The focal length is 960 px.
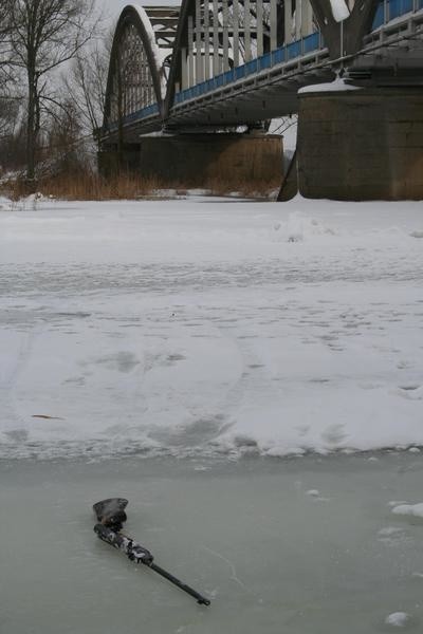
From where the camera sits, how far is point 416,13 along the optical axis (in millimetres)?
19734

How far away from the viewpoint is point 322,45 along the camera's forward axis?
88.0ft

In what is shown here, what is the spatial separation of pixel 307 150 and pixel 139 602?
22855 mm

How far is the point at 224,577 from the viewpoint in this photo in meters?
2.33

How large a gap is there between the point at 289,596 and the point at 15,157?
58669mm

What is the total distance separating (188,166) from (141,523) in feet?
154

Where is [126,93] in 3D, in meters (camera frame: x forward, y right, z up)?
(54.78, -4.88, 12.81)

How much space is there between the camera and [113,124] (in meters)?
66.9

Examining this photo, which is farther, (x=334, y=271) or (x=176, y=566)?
(x=334, y=271)

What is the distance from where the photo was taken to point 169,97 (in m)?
50.3

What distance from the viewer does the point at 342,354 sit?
5023 millimetres

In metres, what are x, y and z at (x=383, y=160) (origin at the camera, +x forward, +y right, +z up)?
(23.77, 4.27, 3.90)

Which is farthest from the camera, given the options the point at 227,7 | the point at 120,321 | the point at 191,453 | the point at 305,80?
the point at 227,7

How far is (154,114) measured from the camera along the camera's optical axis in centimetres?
5466

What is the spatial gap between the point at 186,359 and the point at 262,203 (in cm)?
2116

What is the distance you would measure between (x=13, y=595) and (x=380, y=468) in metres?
1.44

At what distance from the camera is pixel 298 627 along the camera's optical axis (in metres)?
2.07

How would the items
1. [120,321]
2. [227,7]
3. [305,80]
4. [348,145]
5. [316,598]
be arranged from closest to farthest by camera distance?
[316,598]
[120,321]
[348,145]
[305,80]
[227,7]

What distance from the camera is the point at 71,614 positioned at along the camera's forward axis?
2123mm

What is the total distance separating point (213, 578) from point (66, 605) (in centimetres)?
37

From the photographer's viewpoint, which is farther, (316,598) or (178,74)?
(178,74)

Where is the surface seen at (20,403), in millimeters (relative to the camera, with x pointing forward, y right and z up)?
(4141, -826, -373)

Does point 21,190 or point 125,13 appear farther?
point 125,13
